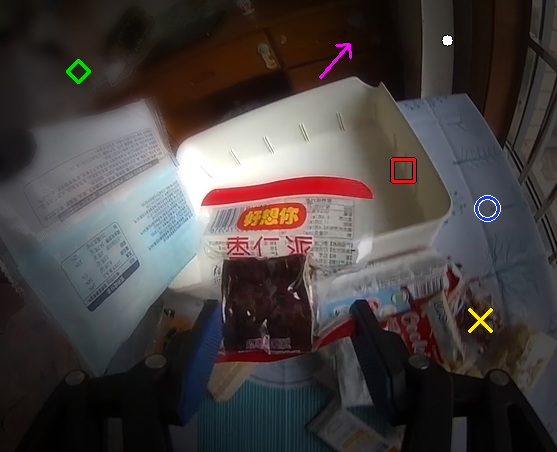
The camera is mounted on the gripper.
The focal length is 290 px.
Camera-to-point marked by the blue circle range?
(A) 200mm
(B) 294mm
B

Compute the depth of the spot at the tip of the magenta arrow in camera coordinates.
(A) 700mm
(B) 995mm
A

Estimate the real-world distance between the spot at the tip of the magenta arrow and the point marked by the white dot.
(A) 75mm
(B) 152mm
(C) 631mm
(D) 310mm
D

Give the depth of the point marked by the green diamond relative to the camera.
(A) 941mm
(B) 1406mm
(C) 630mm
A

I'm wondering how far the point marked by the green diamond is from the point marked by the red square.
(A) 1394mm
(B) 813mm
A

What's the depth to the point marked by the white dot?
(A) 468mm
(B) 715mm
A

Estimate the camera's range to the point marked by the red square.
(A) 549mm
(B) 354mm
B

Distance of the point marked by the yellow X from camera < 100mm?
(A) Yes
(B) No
B

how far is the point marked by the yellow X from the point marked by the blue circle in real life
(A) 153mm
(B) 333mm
A

